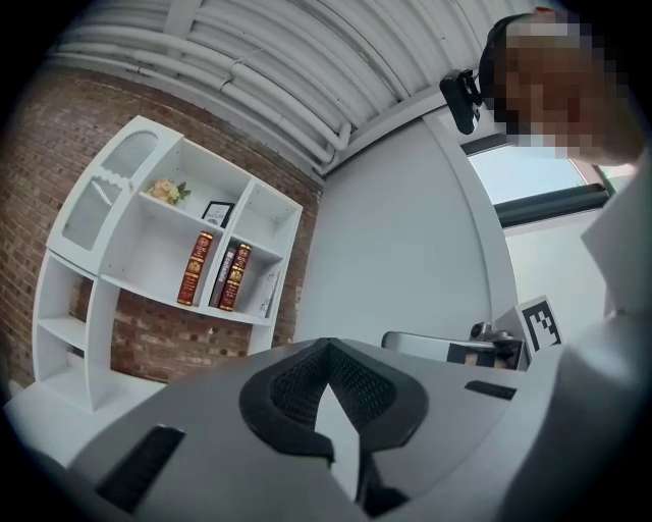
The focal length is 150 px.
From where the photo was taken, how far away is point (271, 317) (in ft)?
2.073

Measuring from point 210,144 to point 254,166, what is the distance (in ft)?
1.203

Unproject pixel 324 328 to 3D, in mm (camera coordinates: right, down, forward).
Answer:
(-10, 394, 848)

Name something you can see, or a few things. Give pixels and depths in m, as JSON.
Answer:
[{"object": "books", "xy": [197, 268], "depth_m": 0.454}]

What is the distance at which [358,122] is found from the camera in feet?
3.648

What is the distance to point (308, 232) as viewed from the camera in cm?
125.9

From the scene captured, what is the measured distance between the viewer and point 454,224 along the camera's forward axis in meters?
0.539

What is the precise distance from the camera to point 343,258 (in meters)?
0.939

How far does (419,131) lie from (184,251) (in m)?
1.670

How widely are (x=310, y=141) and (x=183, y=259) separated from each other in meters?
1.148

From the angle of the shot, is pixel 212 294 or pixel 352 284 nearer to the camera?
pixel 212 294

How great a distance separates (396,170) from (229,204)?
1.030 meters

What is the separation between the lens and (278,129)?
969 millimetres

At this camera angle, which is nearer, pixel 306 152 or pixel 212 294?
pixel 212 294

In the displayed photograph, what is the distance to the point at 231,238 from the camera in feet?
1.905

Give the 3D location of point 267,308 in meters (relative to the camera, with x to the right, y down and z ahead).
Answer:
(-0.241, 0.195, 0.595)

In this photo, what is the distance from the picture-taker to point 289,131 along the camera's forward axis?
3.013ft
